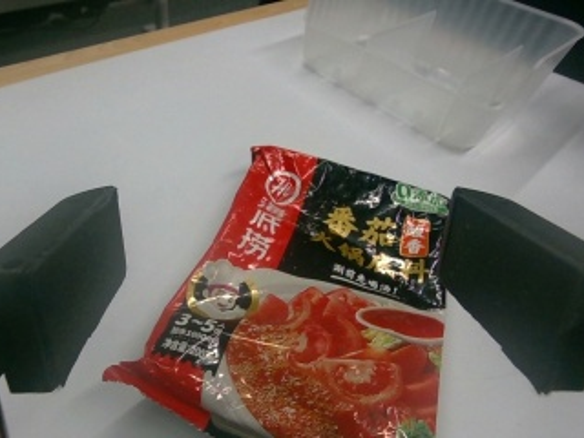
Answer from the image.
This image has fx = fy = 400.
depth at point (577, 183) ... 380 millimetres
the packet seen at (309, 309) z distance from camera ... 218 millimetres
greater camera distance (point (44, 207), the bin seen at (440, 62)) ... The bin seen at (440, 62)
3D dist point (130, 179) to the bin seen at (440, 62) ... 378 millimetres
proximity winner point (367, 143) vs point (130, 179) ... Point (130, 179)
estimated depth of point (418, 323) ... 223 millimetres
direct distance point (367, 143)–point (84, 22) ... 2085 millimetres
